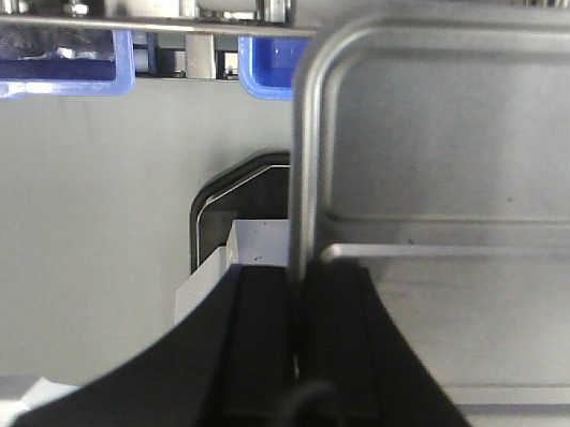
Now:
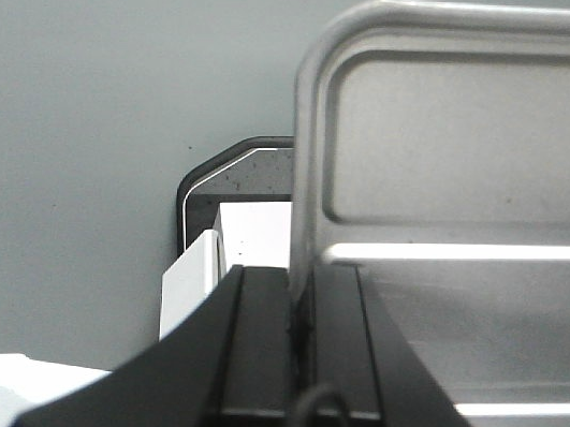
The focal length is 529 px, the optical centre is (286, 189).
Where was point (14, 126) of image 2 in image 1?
[34, 139]
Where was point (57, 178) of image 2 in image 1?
[74, 191]
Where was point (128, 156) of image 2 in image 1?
[143, 170]
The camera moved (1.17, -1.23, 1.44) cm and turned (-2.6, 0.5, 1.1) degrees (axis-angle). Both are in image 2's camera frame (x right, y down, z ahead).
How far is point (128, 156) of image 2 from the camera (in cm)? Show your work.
Match in image 1: (143, 170)
Lens distortion: small
With the camera's turn undone = (143, 170) rotated by (2.6, -0.5, -1.1) degrees = (137, 149)
Parallax in x = 137 - 128 = 9 px, too small to triangulate
Estimated depth: about 89.5 cm
